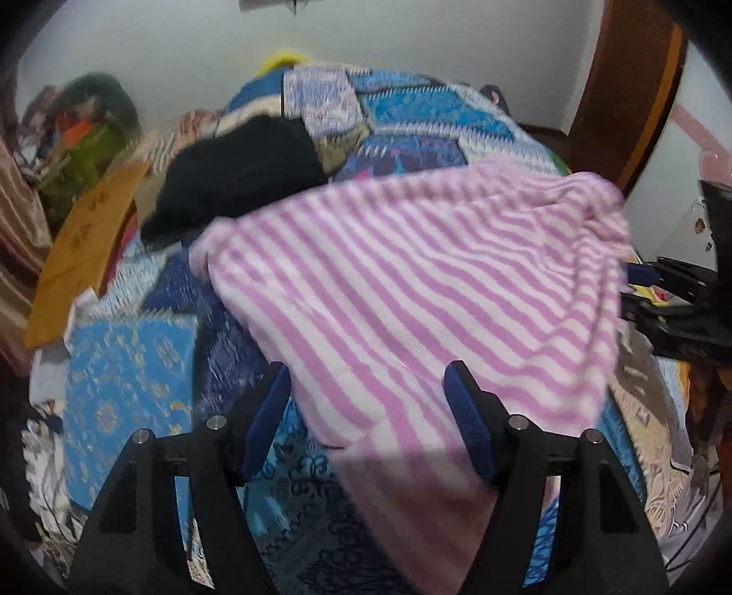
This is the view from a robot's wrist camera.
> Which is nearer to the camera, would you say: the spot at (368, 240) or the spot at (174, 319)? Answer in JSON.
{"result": "spot at (368, 240)"}
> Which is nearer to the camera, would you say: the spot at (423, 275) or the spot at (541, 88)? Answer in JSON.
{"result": "spot at (423, 275)"}
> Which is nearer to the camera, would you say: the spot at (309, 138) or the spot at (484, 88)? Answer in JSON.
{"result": "spot at (309, 138)"}
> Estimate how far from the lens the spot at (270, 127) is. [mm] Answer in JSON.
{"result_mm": 353}
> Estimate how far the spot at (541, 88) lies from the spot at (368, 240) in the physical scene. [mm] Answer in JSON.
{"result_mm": 2210}
